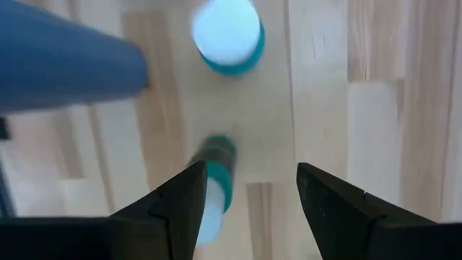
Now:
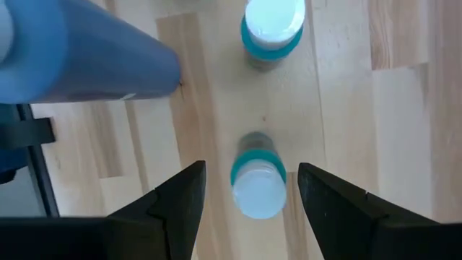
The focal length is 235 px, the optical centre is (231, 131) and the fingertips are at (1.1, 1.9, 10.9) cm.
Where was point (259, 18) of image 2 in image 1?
[209, 32]
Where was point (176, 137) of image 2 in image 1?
[141, 140]
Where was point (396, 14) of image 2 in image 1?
[377, 24]
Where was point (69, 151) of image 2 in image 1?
[26, 150]
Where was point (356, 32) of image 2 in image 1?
[334, 40]
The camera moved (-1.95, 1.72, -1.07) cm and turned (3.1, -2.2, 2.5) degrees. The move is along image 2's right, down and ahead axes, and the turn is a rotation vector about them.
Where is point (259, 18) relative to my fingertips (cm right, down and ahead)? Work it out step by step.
Same point in image 1: (209, 32)
Lens distortion: small
Without the rotation = (209, 32) rotated by (-3.1, 2.2, -2.5) degrees = (215, 48)
Disparity in x = 215 - 259 = -44 px
Pixels from centre = 215 - 231 = -16 px
Depth = (focal length · move right - pixels from centre · move ahead) / disparity = (235 · (-1.95) - (-16) · (-1.07)) / (-44) = (-458.25 - 17.12) / (-44) = -475.37 / (-44) = 10.8 cm
Right of the camera = (x - centre x) · depth / focal length = (259 - 231) · 10.8 / 235 = 1.3 cm
Down from the camera = (y - centre y) · depth / focal length = (18 - 131) · 10.8 / 235 = -5.2 cm
Offset = (right, down, depth) - fingertips = (1.3, -5.2, 10.8) - (1.1, 1.9, 10.9) = (0.2, -7.1, -0.1) cm
Would the fingertips close on that exact spot? no
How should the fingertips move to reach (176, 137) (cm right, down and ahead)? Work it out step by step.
Same point in image 1: (141, 140)
Lens distortion: small
Without the rotation = (141, 140) rotated by (-3.1, 2.2, -2.5) degrees = (152, 156)
Disparity in x = 152 - 176 = -24 px
Pixels from centre = 152 - 231 = -79 px
Depth = (focal length · move right - pixels from centre · move ahead) / disparity = (235 · (-1.95) - (-79) · (-1.07)) / (-24) = (-458.25 - 84.53) / (-24) = -542.78 / (-24) = 22.6 cm
Right of the camera = (x - centre x) · depth / focal length = (176 - 231) · 22.6 / 235 = -5.3 cm
Down from the camera = (y - centre y) · depth / focal length = (137 - 131) · 22.6 / 235 = 0.6 cm
Offset = (right, down, depth) - fingertips = (-5.3, 0.6, 22.6) - (1.1, 1.9, 10.9) = (-6.4, -1.3, 11.7) cm
Would the fingertips close on that exact spot? no
